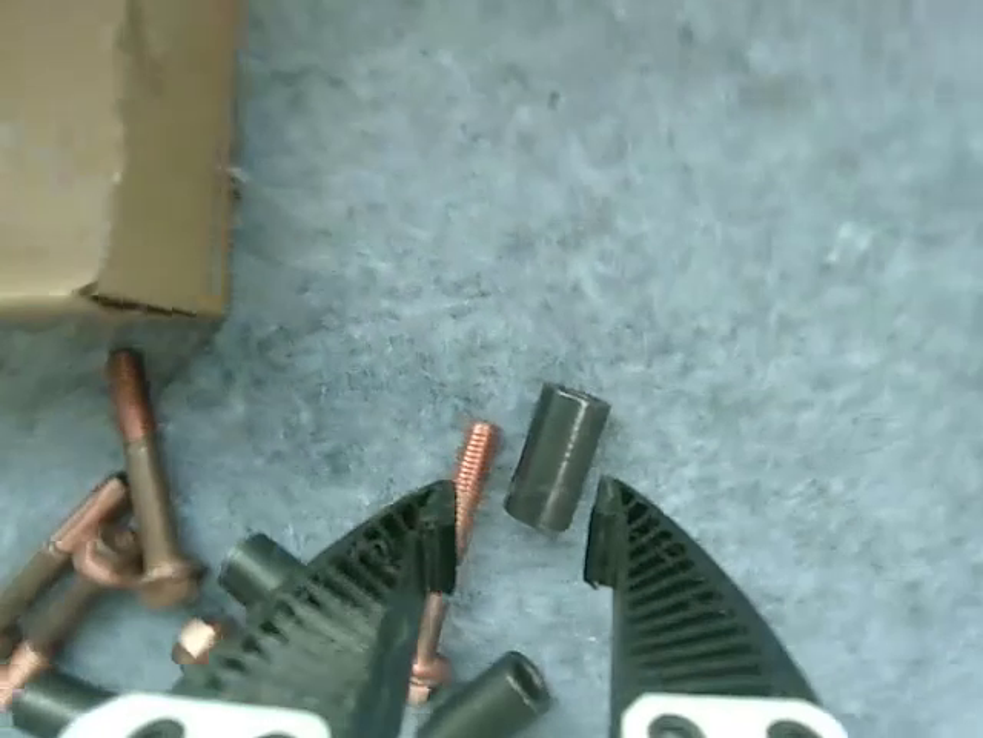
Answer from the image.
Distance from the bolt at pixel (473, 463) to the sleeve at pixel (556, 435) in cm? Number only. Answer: 2.7
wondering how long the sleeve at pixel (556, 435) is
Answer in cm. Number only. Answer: 3.4
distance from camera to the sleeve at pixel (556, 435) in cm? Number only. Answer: 16.6
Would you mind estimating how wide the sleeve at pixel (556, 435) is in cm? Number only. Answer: 1.7
